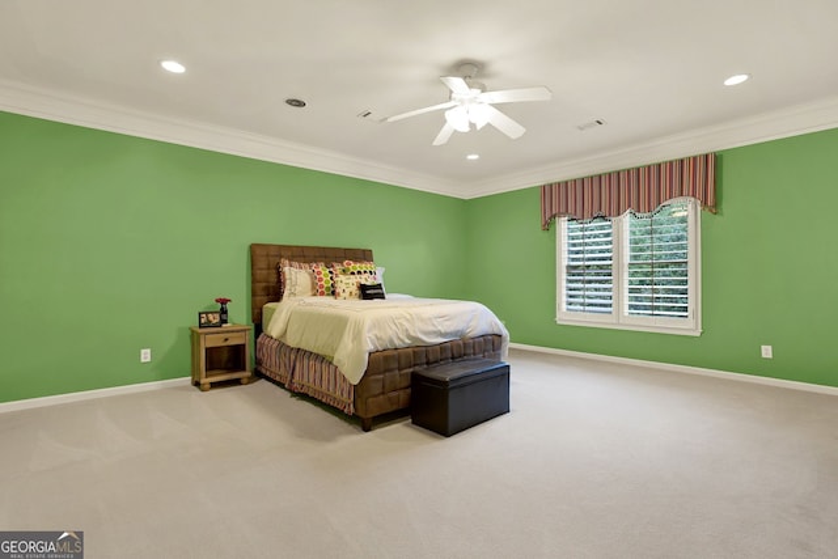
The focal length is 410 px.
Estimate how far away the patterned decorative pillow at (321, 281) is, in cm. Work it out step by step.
Opposite edges: (322, 262), (322, 296)
Physical span ≈ 37.6 cm
Span in pixels = 296 − 262 = 34 px
Depth = focal length × physical span / span in pixels = 410 × 37.6 / 34 = 453.4 cm
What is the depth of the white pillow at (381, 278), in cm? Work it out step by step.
Opposite edges: (383, 267), (384, 294)
Physical span ≈ 33.1 cm
Span in pixels = √((384 − 383)² + (294 − 267)²) = 27 px
Depth = focal length × physical span / span in pixels = 410 × 33.1 / 27 = 502.6 cm
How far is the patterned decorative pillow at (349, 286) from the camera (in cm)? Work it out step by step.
Opposite edges: (334, 282), (361, 282)
Physical span ≈ 30.0 cm
Span in pixels = 361 − 334 = 27 px
Depth = focal length × physical span / span in pixels = 410 × 30.0 / 27 = 455.6 cm
